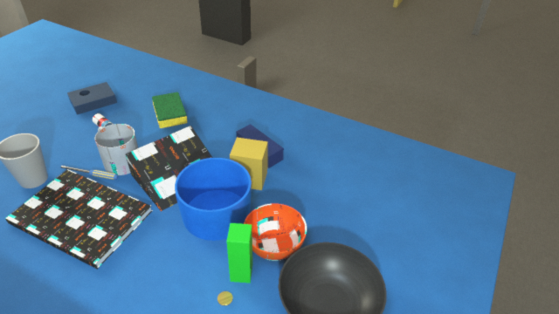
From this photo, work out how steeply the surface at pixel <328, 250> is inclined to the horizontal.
66 degrees.

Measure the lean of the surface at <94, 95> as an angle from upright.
89 degrees.

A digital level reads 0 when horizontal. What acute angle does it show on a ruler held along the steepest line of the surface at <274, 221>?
60 degrees.

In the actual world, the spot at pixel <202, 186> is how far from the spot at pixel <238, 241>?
242 millimeters.

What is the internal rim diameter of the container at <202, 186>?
131 millimeters.

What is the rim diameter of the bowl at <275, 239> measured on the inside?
107 millimeters.

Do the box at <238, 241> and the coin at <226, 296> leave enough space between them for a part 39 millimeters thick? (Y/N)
N.

